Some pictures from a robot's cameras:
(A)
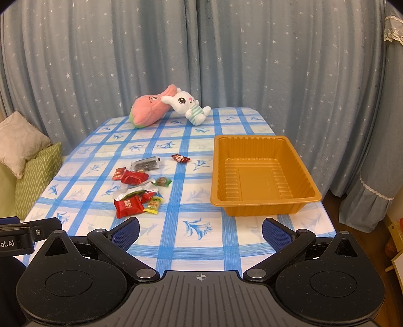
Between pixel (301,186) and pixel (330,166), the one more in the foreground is pixel (301,186).
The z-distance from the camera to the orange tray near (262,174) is 0.471 metres.
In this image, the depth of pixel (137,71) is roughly 0.834 metres.
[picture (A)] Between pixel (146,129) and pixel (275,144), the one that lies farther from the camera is pixel (146,129).
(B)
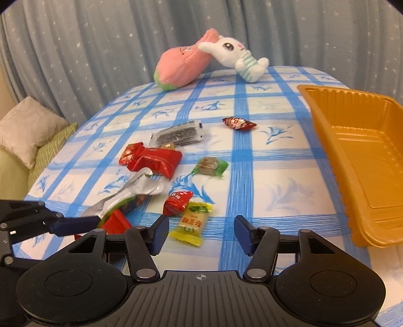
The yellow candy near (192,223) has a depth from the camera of 0.170 metres.
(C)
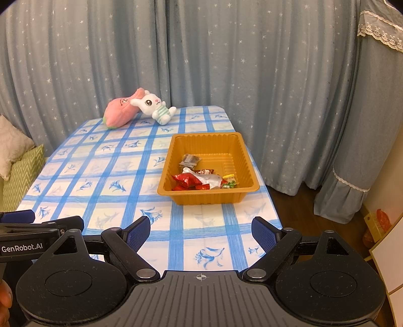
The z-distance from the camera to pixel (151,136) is 0.705 metres.
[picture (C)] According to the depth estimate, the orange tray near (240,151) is 0.505 metres from the camera.
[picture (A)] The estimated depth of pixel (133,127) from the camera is 0.783 metres.
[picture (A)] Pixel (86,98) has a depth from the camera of 0.891 metres.
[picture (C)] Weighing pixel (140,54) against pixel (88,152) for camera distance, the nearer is pixel (88,152).
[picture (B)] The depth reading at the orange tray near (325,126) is 0.153 metres.
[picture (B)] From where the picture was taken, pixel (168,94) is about 0.505 metres away.
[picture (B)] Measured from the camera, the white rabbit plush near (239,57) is 0.412 metres away.
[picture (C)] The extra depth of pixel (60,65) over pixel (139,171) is 0.192 metres.
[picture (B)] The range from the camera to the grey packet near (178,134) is 0.282 metres.
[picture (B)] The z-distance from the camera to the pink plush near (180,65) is 0.452 metres.
